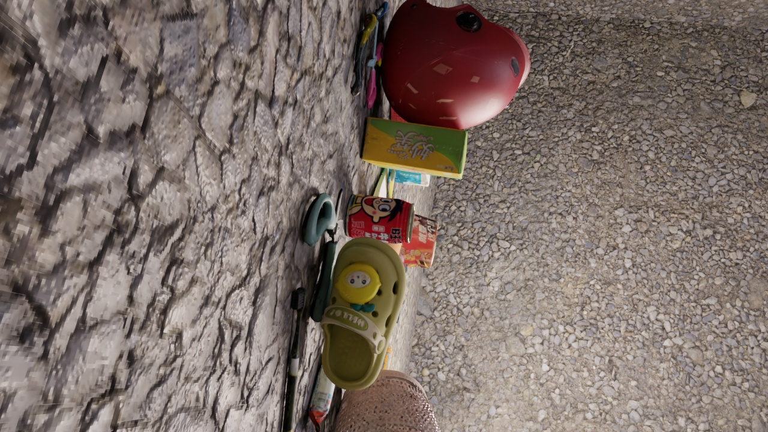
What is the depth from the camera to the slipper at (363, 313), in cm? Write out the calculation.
Edges: (380, 241), (343, 389)
True size parallel to the image plane ≈ 18.1 cm
Size in pixels = √((380 - 343)² + (389 - 241)²) = 153 px
Focal length ≈ 550 px
Depth = focal length · true size / size in pixels = 550 · 18.1 / 153 = 65.1 cm
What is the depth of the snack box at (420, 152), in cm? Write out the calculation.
Edges: (363, 140), (465, 155)
True size parallel to the image plane ≈ 17.4 cm
Size in pixels = √((465 - 363)² + (155 - 140)²) = 103 px
Depth = focal length · true size / size in pixels = 550 · 17.4 / 103 = 92.9 cm
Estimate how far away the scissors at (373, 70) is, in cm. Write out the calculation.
Edges: (377, 40), (368, 109)
True size parallel to the image plane ≈ 10.1 cm
Size in pixels = √((377 - 368)² + (109 - 40)²) = 70 px
Depth = focal length · true size / size in pixels = 550 · 10.1 / 70 = 79.4 cm
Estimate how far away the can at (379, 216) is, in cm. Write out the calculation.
Edges: (345, 214), (413, 223)
True size parallel to the image plane ≈ 10.1 cm
Size in pixels = √((413 - 345)² + (223 - 214)²) = 69 px
Depth = focal length · true size / size in pixels = 550 · 10.1 / 69 = 80.5 cm
